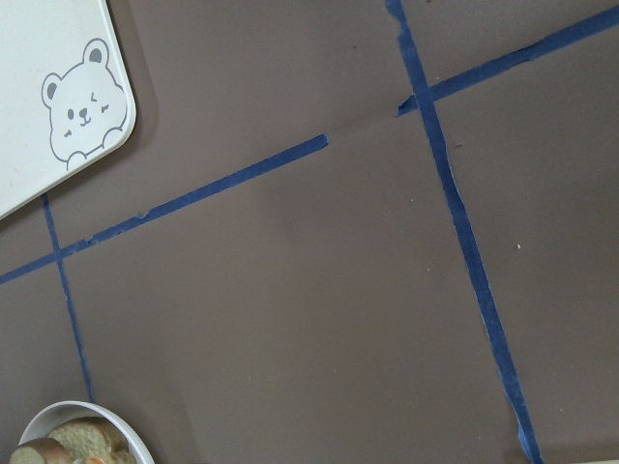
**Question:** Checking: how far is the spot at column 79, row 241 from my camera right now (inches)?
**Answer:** ~17.7 in.

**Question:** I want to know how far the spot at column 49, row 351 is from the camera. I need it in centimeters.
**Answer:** ~48.2 cm.

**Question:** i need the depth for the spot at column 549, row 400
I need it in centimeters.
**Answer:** ~26.8 cm.

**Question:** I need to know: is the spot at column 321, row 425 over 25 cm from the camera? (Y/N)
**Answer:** Y.

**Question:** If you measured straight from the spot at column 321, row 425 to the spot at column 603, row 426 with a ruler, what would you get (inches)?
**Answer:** ~7.2 in.

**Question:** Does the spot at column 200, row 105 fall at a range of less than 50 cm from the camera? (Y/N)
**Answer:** Y.

